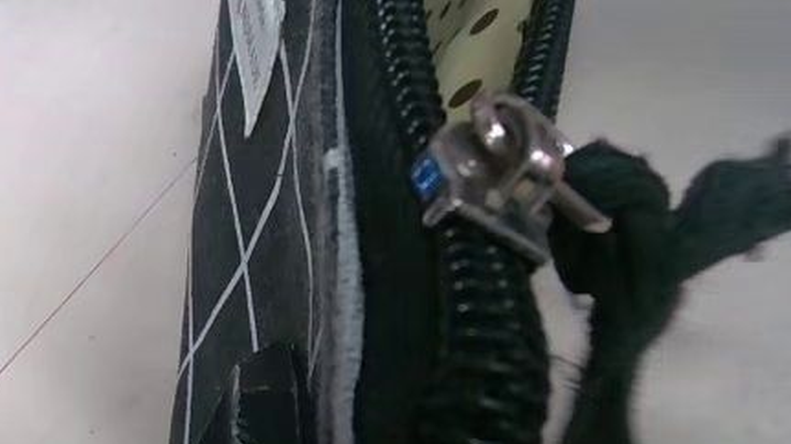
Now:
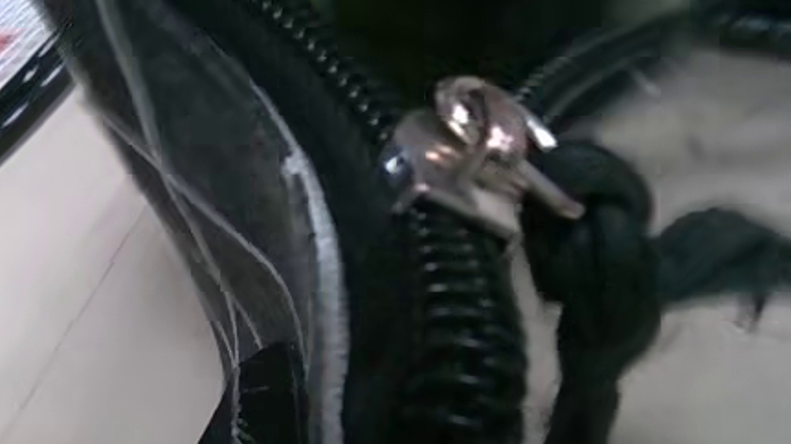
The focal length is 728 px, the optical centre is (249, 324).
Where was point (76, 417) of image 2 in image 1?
hidden
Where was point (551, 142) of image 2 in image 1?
on the gripper
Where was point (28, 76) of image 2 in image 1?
out of view
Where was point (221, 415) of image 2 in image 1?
on the gripper
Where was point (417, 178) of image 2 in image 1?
moved
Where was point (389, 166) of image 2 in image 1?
moved
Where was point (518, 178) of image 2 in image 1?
on the gripper
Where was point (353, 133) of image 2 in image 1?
on the gripper
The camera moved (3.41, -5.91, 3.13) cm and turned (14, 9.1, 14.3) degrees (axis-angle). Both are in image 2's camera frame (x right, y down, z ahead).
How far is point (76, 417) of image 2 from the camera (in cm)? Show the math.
Same point in image 1: hidden, so can't triangulate
Depth by eye ≈ 21.9 cm
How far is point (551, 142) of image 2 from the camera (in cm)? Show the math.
Same point in image 1: it moves with the camera, so can't triangulate
Depth by eye ≈ 7.0 cm
